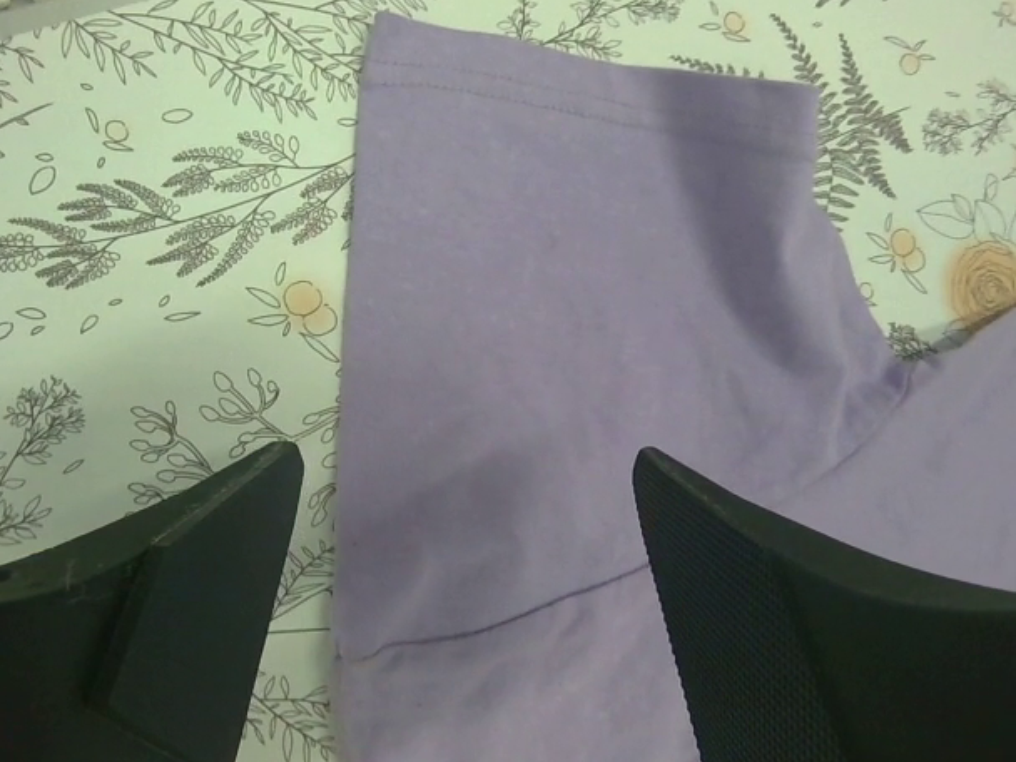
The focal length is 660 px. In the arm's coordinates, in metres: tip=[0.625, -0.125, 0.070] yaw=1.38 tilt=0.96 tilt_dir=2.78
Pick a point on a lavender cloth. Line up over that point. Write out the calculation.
Lavender cloth: pixel (599, 273)
Going straight down, the gripper lands at: (425, 450)
Error right in the image ≈ 0.055 m
Error up in the image ≈ 0.056 m
Image right, in the arm's axes = (cos(yaw), sin(yaw)) = (cos(1.38), sin(1.38)) = (0.190, 0.982)
Image up, in the arm's axes = (-sin(yaw), cos(yaw)) = (-0.982, 0.190)
Move = error right × image right + error up × image up = 0.055 × (0.190, 0.982) + 0.056 × (-0.982, 0.190) = (-0.045, 0.065) m
New position = tip + move = (0.625, -0.125) + (-0.045, 0.065) = (0.580, -0.060) m
Length of the move = √((-0.045)² + 0.065²) = 0.079 m
Already lined up (within 0.02 m)? 0.079 ≥ 0.02, so no
